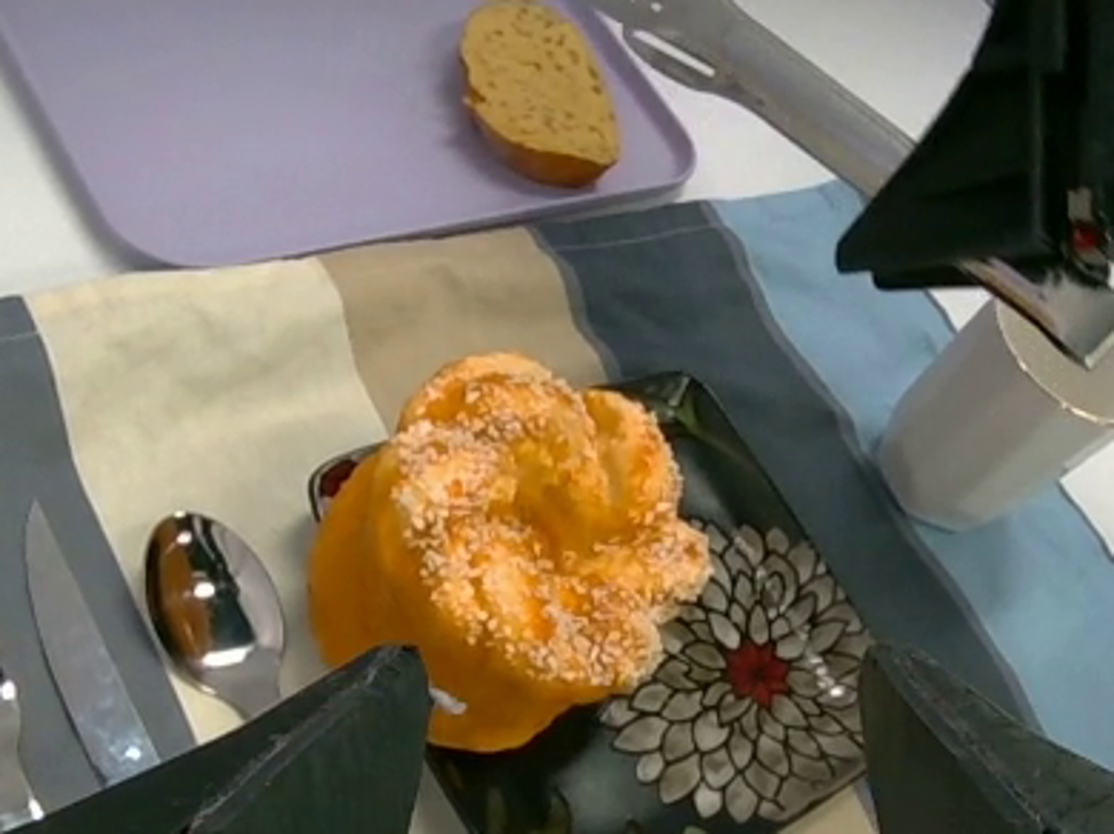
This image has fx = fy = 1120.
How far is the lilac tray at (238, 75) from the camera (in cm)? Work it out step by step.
Physical span ~ 30.8 cm
Edges: (18, 78), (644, 78)
Span in pixels = 644 - 18 = 626 px
Distance from the camera = focal length * physical span / span in pixels = 1120 * 30.8 / 626 = 55.1 cm
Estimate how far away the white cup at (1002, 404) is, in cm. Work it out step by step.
Physical span ~ 7.7 cm
Edges: (955, 338), (1056, 480)
Span in pixels = sqrt((1056 - 955)**2 + (480 - 338)**2) = 174 px
Distance from the camera = focal length * physical span / span in pixels = 1120 * 7.7 / 174 = 49.6 cm
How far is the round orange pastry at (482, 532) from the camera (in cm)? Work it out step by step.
Physical span ~ 10.5 cm
Edges: (374, 453), (657, 661)
Span in pixels = sqrt((657 - 374)**2 + (661 - 453)**2) = 351 px
Distance from the camera = focal length * physical span / span in pixels = 1120 * 10.5 / 351 = 33.5 cm
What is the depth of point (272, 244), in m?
0.463
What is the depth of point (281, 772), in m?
0.097
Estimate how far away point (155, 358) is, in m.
0.404
